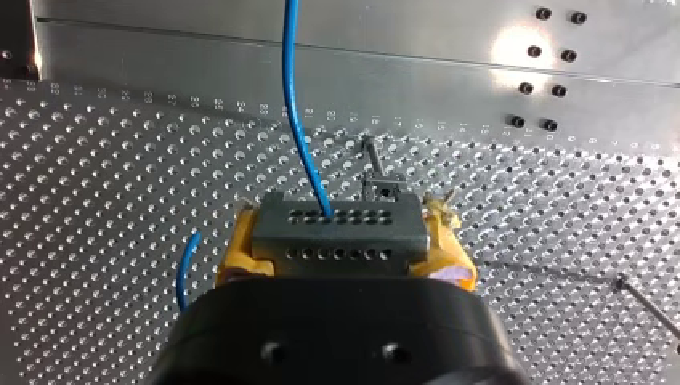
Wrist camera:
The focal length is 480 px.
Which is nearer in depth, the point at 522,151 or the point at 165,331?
The closer one is the point at 522,151.
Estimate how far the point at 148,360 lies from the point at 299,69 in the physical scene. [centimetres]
About 39.4 cm apart.
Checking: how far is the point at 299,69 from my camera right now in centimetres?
44.9 cm.
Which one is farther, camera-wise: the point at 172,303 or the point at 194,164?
The point at 172,303 is further.
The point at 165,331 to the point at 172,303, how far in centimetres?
I get 3.9 cm.
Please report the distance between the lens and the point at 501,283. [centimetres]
Around 55.0 cm.
